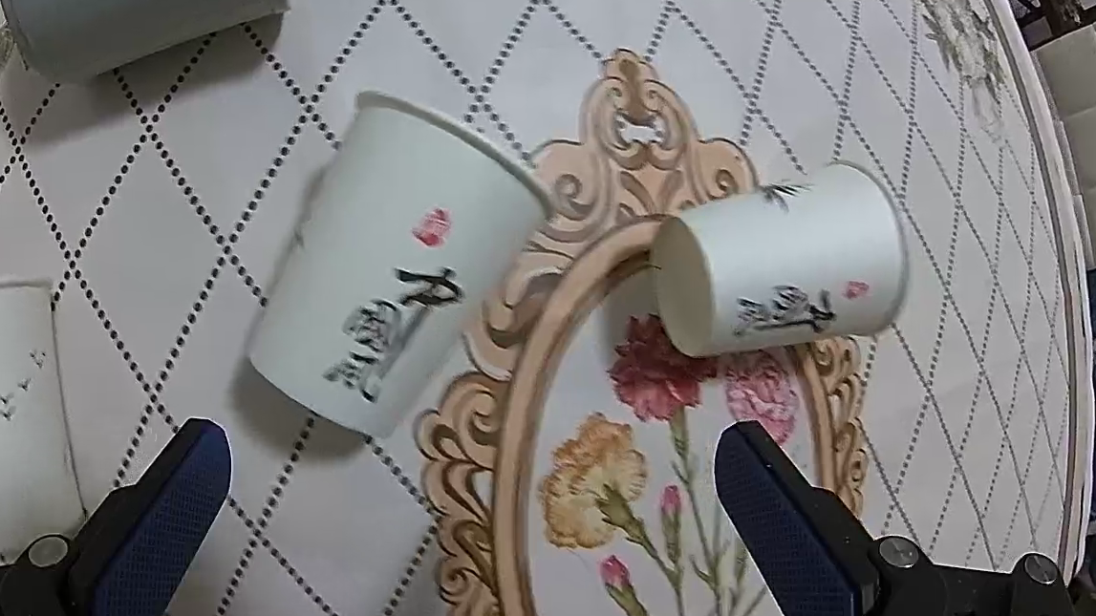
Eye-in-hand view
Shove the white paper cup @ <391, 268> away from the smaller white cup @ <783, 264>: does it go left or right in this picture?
Left
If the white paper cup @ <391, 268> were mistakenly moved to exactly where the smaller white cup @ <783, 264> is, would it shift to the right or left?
Right
